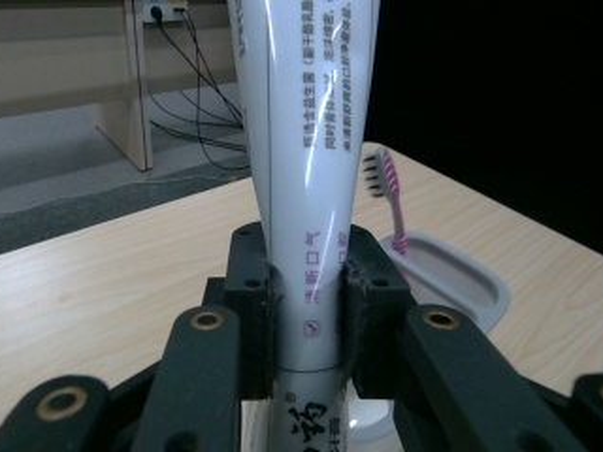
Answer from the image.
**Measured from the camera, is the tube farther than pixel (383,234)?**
no

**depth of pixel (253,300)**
approx. 74mm

